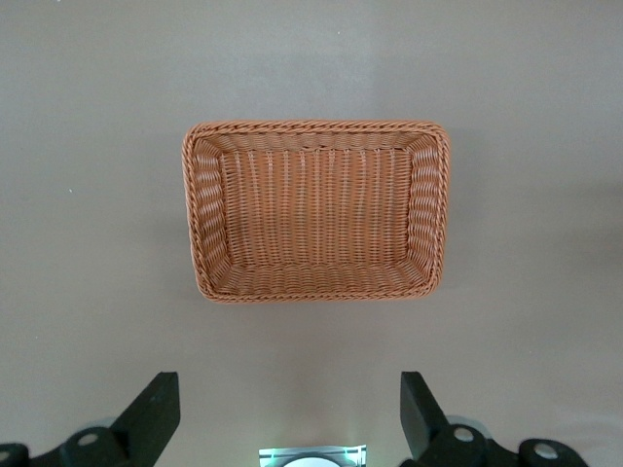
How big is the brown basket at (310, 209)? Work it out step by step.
Physical size ≈ 34.0 cm
Opposite edges: (188, 211), (445, 211)
Size in pixels = 445 − 188 = 257 px
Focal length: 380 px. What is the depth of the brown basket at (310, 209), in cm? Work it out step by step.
Distance = focal length × physical size ÷ size in pixels = 380 × 34.0 ÷ 257 = 50.3 cm
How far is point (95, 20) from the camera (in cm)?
48.1
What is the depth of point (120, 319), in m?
0.589
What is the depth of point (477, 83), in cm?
52.5
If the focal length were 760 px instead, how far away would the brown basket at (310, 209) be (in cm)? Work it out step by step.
Distance = focal length × physical size ÷ size in pixels = 760 × 34.0 ÷ 257 = 100.5 cm
